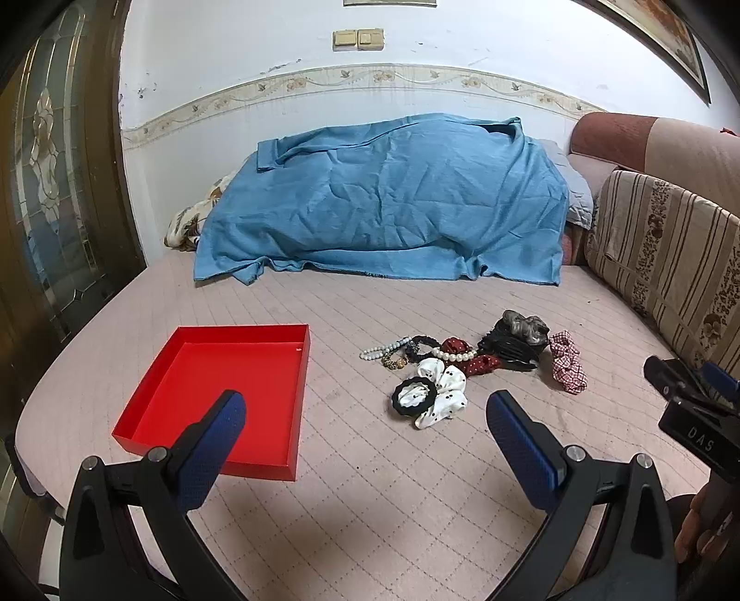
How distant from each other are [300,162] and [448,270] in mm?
541

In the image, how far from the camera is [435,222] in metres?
0.610

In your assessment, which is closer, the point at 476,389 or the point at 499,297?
the point at 476,389

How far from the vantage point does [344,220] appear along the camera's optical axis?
0.624m

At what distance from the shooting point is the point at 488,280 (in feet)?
1.962

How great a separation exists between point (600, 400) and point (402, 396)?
29.8 centimetres

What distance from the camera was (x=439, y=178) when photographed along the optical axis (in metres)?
0.581

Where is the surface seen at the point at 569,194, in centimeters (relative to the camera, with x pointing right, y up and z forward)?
(53.1, 30.5, 56.3)

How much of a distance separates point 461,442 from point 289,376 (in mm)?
237

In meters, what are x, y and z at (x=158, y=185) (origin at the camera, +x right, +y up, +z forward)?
(-0.909, 0.545, 0.899)

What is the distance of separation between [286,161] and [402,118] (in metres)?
0.401

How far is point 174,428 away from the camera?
270 mm

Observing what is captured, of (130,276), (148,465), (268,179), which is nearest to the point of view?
(148,465)

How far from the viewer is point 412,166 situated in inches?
23.37

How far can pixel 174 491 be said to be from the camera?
0.052m

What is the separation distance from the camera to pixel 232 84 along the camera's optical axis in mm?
695

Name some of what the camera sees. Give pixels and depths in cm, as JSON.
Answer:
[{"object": "bed", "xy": [416, 486], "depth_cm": 23.6}, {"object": "spotted scrunchie", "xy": [440, 393], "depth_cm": 31.9}]

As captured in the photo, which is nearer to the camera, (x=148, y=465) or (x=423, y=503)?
(x=148, y=465)
